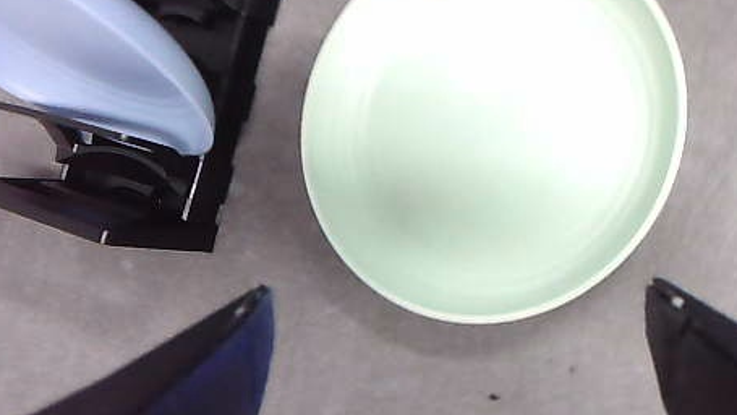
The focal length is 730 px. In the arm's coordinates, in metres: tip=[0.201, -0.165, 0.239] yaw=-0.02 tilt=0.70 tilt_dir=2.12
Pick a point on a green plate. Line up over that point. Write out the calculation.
Green plate: at (493, 120)
Spot straight below the gripper: (673, 314)
Error right in the image ≈ -0.083 m
Error up in the image ≈ 0.099 m
Image right, in the arm's axes = (cos(yaw), sin(yaw)) = (cos(-0.02), sin(-0.02)) = (1.000, -0.020)
Image up, in the arm's axes = (-sin(yaw), cos(yaw)) = (0.020, 1.000)
Move = error right × image right + error up × image up = -0.083 × (1.000, -0.020) + 0.099 × (0.020, 1.000) = (-0.081, 0.101) m
New position = tip + move = (0.201, -0.165) + (-0.081, 0.101) = (0.120, -0.064) m
Length of the move = √((-0.081)² + 0.101²) = 0.129 m
Lined up before the move (within 0.02 m)? 0.129 ≥ 0.02, so no
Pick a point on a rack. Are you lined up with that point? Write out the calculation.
Rack: at (230, 13)
Spot straight below the gripper: (673, 314)
Error right in the image ≈ -0.238 m
Error up in the image ≈ 0.176 m
Image right, in the arm's axes = (cos(yaw), sin(yaw)) = (cos(-0.02), sin(-0.02)) = (1.000, -0.020)
Image up, in the arm's axes = (-sin(yaw), cos(yaw)) = (0.020, 1.000)
Move = error right × image right + error up × image up = -0.238 × (1.000, -0.020) + 0.176 × (0.020, 1.000) = (-0.234, 0.181) m
New position = tip + move = (0.201, -0.165) + (-0.234, 0.181) = (-0.033, 0.016) m
Length of the move = √((-0.234)² + 0.181²) = 0.296 m
Lined up (within 0.02 m)? 0.296 ≥ 0.02, so no
